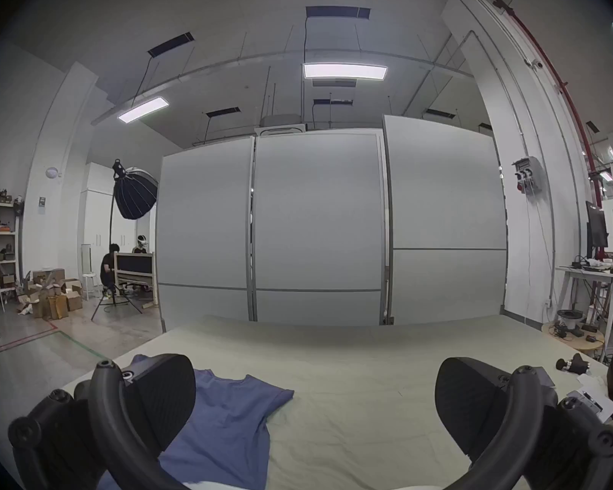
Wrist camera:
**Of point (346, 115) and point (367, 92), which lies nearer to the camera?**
point (367, 92)

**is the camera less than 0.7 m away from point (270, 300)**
no

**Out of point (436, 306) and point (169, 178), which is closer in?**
point (436, 306)

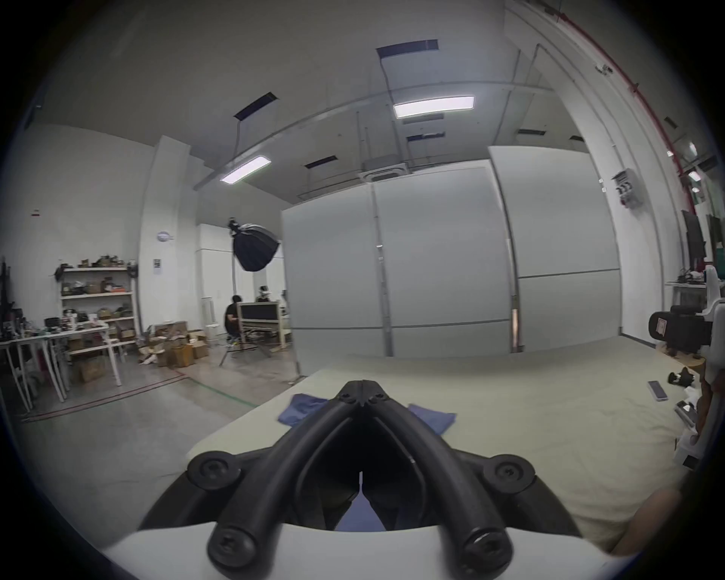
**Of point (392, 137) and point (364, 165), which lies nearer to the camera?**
point (364, 165)

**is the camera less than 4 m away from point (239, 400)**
yes

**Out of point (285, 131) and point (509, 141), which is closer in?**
point (285, 131)

